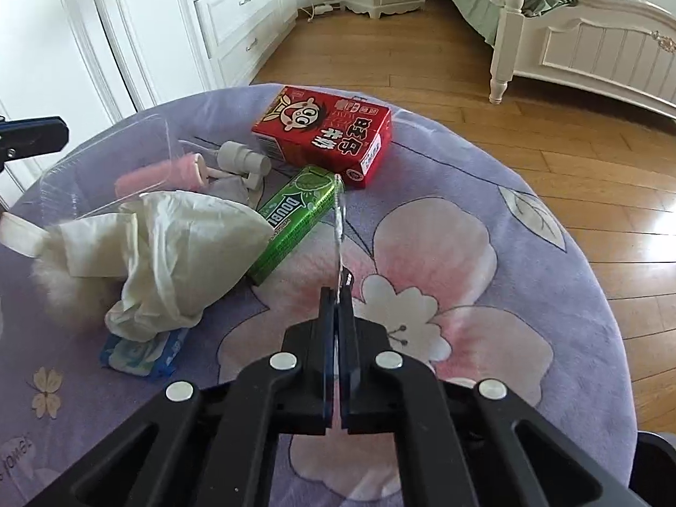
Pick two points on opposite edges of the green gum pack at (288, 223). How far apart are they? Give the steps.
Actual span ≈ 3.1 cm
Edge pixels: (265, 202), (303, 237)
Apparent span = √((303 − 265)² + (237 − 202)²) = 52 px
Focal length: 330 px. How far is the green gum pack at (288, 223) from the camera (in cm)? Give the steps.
Distance from the camera = focal length × actual span ÷ apparent span = 330 × 3.1 ÷ 52 = 19.7 cm
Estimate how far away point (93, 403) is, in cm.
13.0
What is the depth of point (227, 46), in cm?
116.6
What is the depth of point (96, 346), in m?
0.153
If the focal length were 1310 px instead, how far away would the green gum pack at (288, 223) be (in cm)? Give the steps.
Distance from the camera = focal length × actual span ÷ apparent span = 1310 × 3.1 ÷ 52 = 78.1 cm
